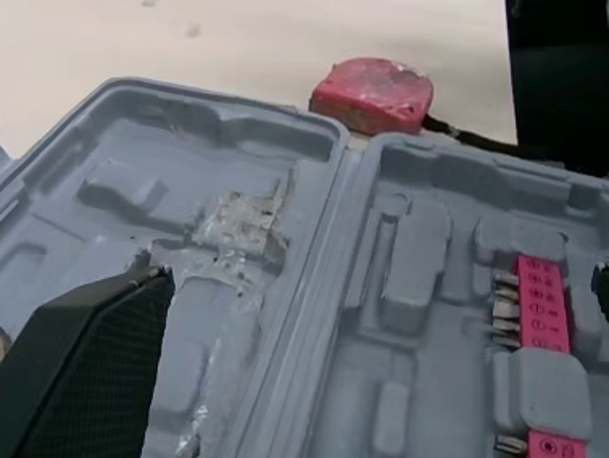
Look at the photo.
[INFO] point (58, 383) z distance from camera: 6.5 centimeters.
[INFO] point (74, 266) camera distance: 22.5 centimeters.
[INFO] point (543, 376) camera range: 19.4 centimeters.
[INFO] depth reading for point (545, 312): 21.7 centimeters.
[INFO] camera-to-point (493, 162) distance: 28.4 centimeters.
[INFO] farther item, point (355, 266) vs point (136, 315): Point (355, 266).
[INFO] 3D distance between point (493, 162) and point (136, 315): 23.0 centimeters.
